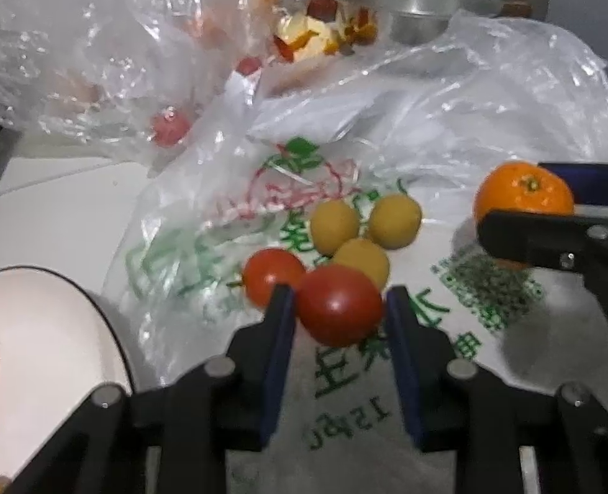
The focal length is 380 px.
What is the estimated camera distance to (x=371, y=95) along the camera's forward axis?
7.42 inches

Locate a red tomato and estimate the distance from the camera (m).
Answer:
[338,304], 0.116 m

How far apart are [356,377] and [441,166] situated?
0.128 m

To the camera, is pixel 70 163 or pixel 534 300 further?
pixel 70 163

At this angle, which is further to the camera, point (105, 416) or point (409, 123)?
point (409, 123)

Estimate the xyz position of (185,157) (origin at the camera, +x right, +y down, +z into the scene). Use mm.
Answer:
(-60, -43, 181)

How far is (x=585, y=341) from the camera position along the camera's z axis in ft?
0.460

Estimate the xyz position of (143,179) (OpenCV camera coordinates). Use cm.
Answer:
(-11.2, -4.4, 24.3)

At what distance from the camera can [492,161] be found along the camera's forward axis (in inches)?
7.92

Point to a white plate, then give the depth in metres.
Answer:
(30, 347), 0.153 metres

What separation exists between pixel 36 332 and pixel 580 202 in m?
0.264

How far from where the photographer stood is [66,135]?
250mm

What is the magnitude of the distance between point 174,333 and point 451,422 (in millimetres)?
122

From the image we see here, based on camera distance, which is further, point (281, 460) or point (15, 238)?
point (15, 238)

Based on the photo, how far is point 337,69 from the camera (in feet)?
0.575

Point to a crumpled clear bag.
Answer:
[91,6]

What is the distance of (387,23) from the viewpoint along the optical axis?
27.2cm

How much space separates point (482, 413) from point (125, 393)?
75mm

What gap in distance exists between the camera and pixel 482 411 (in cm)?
6.5

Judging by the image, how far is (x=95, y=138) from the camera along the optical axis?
25.3 cm

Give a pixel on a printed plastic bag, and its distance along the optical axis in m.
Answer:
(340, 397), 0.144 m
